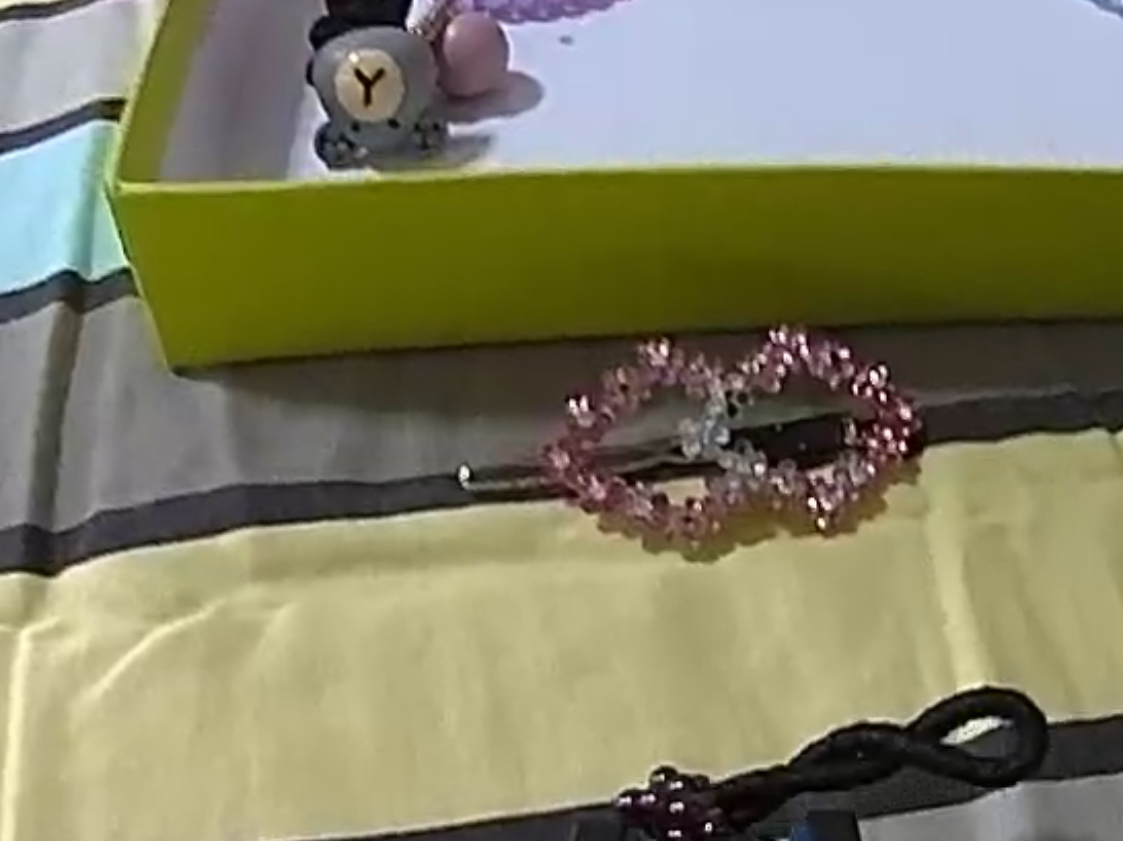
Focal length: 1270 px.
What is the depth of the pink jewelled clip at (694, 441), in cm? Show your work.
Actual span ≈ 5.2 cm
Edges: (540, 456), (918, 420)
Span in the image = √((918 - 540)² + (456 - 420)²) = 380 px
Depth = focal length × actual span / span in the image = 1270 × 5.2 / 380 = 17.4 cm
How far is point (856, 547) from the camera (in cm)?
16.5
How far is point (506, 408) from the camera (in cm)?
17.5
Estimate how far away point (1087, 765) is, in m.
0.147
